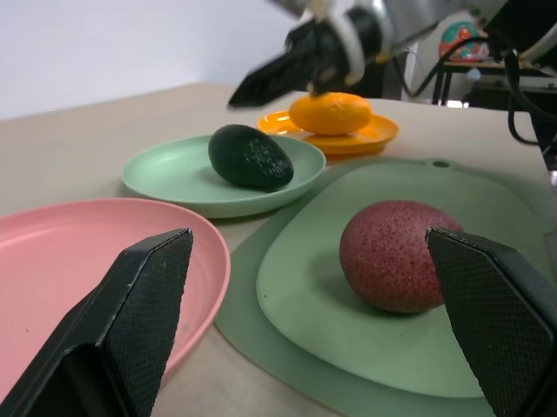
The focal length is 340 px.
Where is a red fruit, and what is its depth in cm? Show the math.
Pixel: (385, 260)
Endpoints: (382, 308), (409, 202)
Size in pixels = √((409 − 382)² + (308 − 202)²) = 109 px
Actual size ≈ 5.5 cm
Distance = focal length × actual size ÷ size in pixels = 340 × 5.5 ÷ 109 = 17.2 cm
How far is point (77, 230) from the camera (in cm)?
24.6
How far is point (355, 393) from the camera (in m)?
0.141
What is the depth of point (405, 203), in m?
0.175
